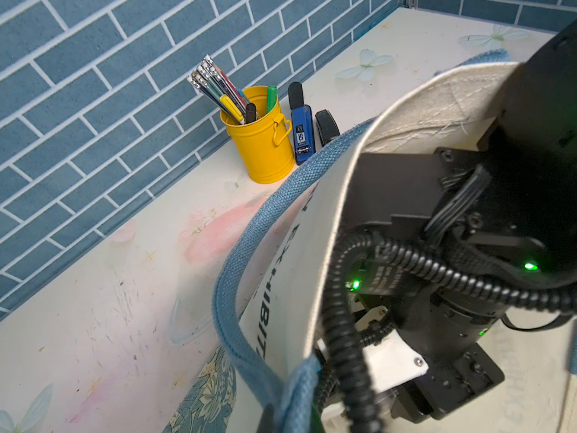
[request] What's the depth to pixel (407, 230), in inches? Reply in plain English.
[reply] Pixel (407, 230) lies at roughly 4.6in from the camera.
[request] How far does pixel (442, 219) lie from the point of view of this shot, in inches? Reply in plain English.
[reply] In this image, the depth of pixel (442, 219) is roughly 4.6in.
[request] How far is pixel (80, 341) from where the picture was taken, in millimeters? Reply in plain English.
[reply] In this image, the depth of pixel (80, 341) is roughly 441mm.
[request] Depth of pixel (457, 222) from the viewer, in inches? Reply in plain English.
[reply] Pixel (457, 222) sits 4.6in from the camera.
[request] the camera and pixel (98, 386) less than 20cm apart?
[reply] no
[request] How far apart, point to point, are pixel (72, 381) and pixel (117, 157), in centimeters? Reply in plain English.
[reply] Between pixel (72, 381) and pixel (117, 157), the distance is 35.2cm.
